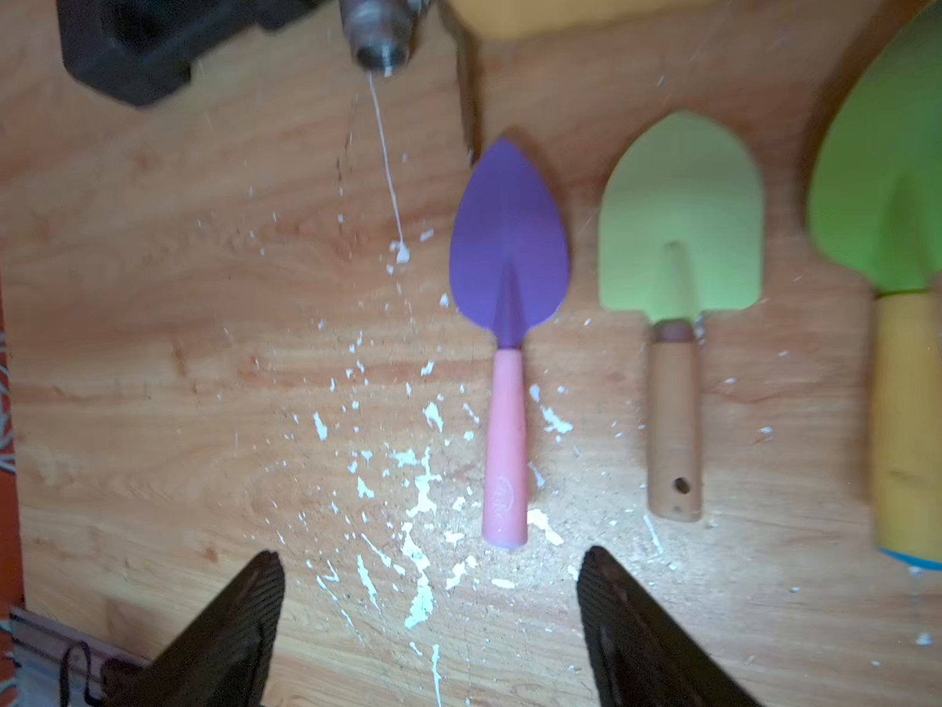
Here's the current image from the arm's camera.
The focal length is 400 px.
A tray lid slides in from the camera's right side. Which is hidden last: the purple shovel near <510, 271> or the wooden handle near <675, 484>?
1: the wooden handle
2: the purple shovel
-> 2
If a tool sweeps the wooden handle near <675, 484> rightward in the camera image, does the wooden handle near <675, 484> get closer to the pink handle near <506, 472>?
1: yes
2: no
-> 2
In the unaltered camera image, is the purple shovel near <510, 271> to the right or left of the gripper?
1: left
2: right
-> 2
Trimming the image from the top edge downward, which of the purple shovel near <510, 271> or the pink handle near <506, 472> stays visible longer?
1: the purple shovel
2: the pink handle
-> 2
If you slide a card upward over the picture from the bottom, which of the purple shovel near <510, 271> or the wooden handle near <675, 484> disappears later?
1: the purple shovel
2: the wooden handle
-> 1
